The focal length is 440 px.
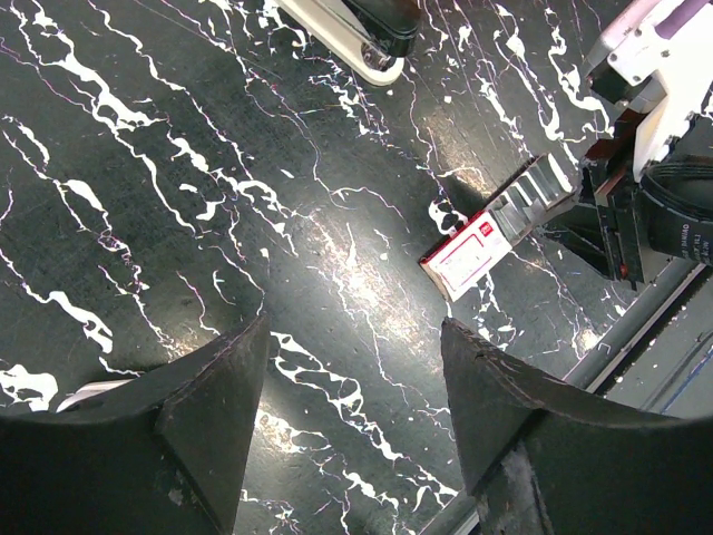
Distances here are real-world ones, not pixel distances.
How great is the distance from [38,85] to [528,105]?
0.361 metres

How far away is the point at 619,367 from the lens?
1.346ft

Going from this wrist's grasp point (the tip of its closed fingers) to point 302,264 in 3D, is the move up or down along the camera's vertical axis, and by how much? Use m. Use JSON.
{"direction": "up", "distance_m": 0.024}

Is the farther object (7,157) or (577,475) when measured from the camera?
(7,157)

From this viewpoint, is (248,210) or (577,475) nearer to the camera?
(577,475)

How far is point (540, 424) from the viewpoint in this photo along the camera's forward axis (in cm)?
7.0

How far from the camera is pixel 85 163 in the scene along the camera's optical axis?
0.281 m

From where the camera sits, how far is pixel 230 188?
12.05 inches

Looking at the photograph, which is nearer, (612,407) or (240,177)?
(612,407)

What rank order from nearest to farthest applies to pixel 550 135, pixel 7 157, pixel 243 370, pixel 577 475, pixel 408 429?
1. pixel 577 475
2. pixel 243 370
3. pixel 7 157
4. pixel 408 429
5. pixel 550 135

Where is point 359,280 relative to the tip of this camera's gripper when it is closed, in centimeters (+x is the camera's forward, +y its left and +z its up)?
(18.5, -0.3, 1.3)

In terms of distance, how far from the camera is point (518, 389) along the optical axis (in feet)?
0.282

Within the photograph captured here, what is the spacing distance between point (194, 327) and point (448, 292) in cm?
19.2

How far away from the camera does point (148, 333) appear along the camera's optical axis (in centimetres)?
29.6

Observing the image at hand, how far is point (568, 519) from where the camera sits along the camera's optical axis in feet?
0.215

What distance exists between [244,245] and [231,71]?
12.2 cm

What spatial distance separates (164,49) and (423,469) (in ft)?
1.215

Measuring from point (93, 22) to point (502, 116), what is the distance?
1.003ft

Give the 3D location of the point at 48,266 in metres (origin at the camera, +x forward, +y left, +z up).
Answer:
(0.279, 0.201, 0.003)

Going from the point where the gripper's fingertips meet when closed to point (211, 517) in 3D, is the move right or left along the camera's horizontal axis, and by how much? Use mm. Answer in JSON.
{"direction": "left", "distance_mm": 31}

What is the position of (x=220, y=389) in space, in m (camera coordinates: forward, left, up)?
(0.100, 0.032, -0.027)

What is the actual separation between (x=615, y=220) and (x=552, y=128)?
0.158 m

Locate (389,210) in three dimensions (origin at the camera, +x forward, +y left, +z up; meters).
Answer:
(0.338, -0.024, 0.048)

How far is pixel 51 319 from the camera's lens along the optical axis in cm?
28.0

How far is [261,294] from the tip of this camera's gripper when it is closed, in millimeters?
180

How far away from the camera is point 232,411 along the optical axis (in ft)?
0.360

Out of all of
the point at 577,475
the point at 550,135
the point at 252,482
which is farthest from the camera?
the point at 550,135
